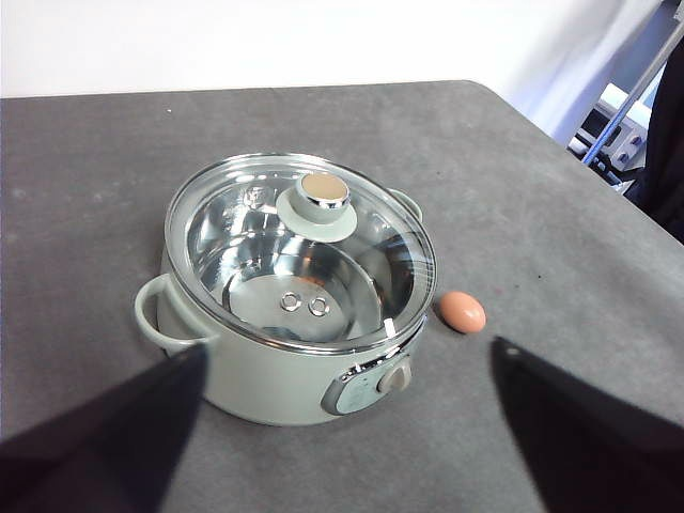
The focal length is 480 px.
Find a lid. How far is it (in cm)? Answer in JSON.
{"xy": [302, 255], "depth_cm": 55.6}
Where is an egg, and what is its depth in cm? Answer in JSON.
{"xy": [462, 310], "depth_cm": 57.3}
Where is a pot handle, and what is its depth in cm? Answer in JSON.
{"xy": [155, 288], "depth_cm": 37.1}
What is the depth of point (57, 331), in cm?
45.2
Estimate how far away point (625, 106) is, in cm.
122.7
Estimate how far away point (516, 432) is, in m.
0.118
